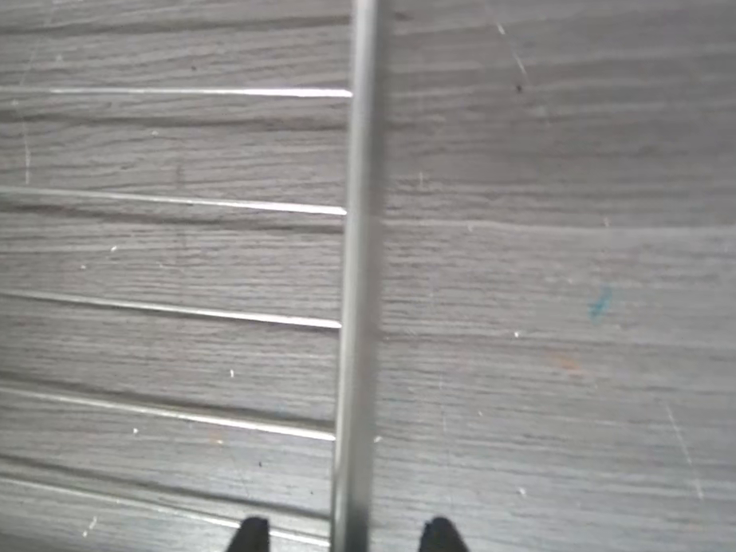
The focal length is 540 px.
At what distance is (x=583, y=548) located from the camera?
0.564 ft

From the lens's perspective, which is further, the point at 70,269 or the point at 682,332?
the point at 70,269

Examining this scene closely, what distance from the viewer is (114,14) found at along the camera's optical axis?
179 mm

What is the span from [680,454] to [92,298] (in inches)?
7.78

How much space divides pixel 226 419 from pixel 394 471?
2.37 inches

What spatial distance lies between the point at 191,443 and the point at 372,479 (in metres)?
0.065

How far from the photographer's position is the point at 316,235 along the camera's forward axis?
0.175 m

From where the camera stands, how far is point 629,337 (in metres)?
0.162

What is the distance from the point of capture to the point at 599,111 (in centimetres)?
15.5

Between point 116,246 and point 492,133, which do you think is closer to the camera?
point 492,133

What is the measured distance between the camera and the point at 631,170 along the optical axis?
15.6 centimetres

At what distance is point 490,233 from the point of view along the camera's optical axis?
0.165m

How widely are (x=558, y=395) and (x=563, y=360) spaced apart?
0.034ft

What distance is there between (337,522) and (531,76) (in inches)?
5.83

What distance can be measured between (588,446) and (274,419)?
100mm

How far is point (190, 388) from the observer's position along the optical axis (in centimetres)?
19.1

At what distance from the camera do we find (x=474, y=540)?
0.284 ft

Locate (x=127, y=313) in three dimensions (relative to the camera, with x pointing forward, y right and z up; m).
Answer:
(0.192, -0.087, -0.012)

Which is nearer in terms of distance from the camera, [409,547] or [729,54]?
[729,54]

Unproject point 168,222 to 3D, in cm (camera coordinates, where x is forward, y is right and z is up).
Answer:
(18.4, -7.0, 1.8)

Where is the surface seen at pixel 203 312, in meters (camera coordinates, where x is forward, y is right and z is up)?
(0.186, -0.057, -0.011)
